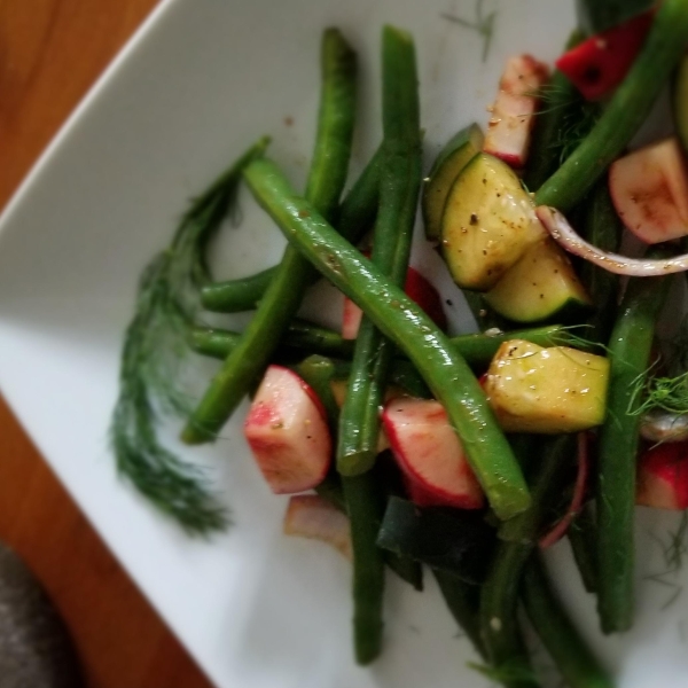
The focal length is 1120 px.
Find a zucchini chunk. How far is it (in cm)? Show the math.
Position in the image: (486, 224)
Edges: (476, 289), (497, 158)
Size in the image = √((497 − 476)² + (289 − 158)²) = 133 px
Real size ≈ 2.5 cm
Distance from the camera = focal length × real size ÷ size in the image = 1120 × 2.5 ÷ 133 = 21.1 cm
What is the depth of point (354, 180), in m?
0.243
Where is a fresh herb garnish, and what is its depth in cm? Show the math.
Position in the image: (169, 359)
Edges: (151, 500), (258, 142)
Size in the image = √((258 − 151)² + (500 − 142)²) = 374 px
Real size ≈ 8.8 cm
Distance from the camera = focal length × real size ÷ size in the image = 1120 × 8.8 ÷ 374 = 26.4 cm
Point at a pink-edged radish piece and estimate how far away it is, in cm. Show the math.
Position in the image: (288, 432)
Edges: (275, 366), (299, 491)
Size in the image = √((299 − 275)² + (491 − 366)²) = 127 px
Real size ≈ 2.6 cm
Distance from the camera = focal length × real size ÷ size in the image = 1120 × 2.6 ÷ 127 = 22.9 cm
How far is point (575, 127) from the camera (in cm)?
21.4
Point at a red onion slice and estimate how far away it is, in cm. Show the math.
Position in the image: (576, 497)
Edges: (546, 548), (586, 432)
Size in the image = √((586 − 546)² + (548 − 432)²) = 123 px
Real size ≈ 2.4 cm
Distance from the camera = focal length × real size ÷ size in the image = 1120 × 2.4 ÷ 123 = 21.9 cm
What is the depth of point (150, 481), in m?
0.260
